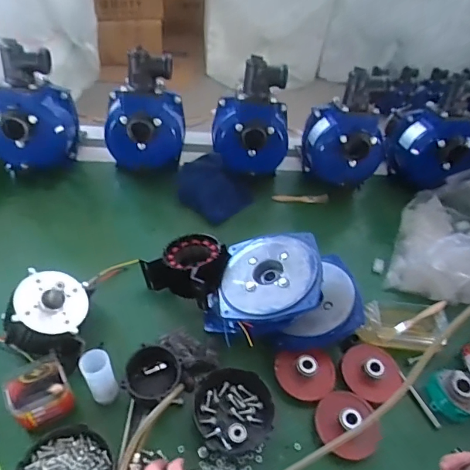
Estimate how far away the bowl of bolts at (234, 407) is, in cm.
78.6
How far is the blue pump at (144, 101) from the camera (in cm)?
107.5
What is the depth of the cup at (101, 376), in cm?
74.4
